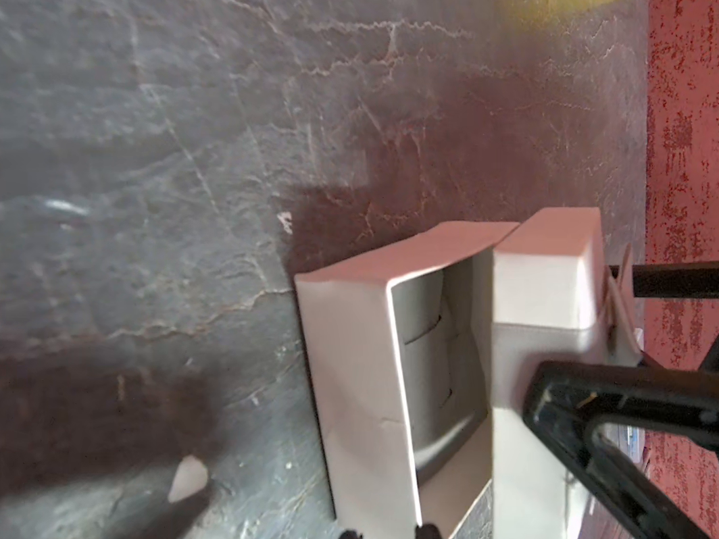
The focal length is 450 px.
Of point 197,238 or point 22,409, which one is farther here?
point 197,238

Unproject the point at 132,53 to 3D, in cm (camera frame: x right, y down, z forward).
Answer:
(-4.2, -3.8, 9.1)

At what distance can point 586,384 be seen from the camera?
0.293 feet

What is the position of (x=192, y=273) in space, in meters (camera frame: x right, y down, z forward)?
(-0.035, 0.001, 0.099)

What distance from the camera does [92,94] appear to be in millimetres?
86

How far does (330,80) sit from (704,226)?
1.963ft

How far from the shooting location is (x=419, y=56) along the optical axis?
16.6 cm

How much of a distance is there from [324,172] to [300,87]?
0.069ft

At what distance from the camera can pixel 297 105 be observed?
0.122 meters

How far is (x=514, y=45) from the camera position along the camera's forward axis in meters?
0.230

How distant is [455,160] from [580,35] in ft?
0.691

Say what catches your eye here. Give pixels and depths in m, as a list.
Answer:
- small white scrap [186,479]: 0.098 m
- lift-off lid jewelry box [364,395]: 0.111 m

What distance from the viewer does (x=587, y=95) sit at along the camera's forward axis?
337 millimetres

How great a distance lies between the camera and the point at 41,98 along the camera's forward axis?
0.080 metres

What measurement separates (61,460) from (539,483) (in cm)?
9.8

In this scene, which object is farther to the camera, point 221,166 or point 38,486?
point 221,166

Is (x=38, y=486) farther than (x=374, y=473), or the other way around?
(x=374, y=473)

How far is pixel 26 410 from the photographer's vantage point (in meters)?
0.078
